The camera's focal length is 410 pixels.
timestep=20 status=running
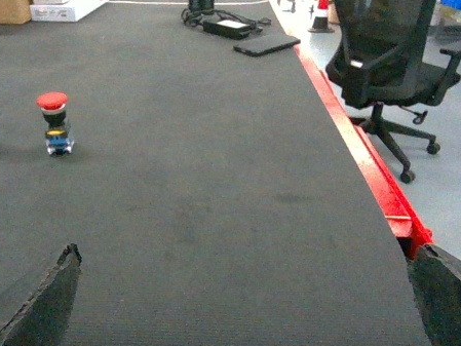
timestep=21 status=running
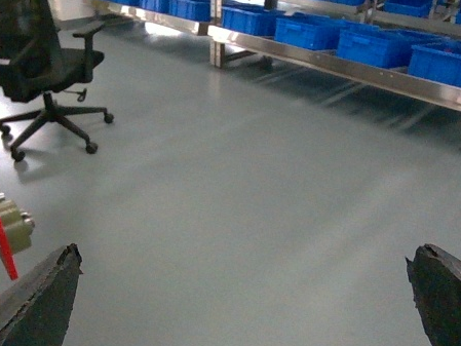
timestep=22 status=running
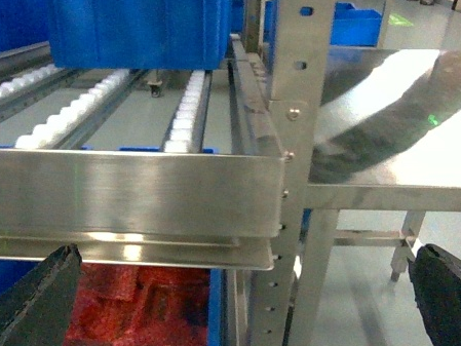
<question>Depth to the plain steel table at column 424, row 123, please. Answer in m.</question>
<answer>roughly 0.68 m</answer>
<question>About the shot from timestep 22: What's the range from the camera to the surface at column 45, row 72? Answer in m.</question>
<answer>roughly 0.73 m</answer>
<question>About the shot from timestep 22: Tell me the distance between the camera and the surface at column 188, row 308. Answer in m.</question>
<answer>roughly 0.86 m</answer>
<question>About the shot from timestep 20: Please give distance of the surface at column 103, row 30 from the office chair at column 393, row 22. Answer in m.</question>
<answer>roughly 1.19 m</answer>
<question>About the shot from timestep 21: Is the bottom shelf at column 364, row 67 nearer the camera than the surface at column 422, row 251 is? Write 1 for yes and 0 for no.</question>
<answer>0</answer>
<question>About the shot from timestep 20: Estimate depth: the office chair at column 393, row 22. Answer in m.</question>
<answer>roughly 1.70 m</answer>
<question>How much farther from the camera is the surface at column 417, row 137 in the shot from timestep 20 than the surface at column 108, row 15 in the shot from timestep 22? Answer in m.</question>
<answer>1.53 m</answer>
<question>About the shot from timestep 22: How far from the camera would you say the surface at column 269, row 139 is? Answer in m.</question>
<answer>roughly 0.33 m</answer>
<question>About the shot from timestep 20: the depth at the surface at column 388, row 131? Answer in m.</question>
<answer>roughly 2.19 m</answer>
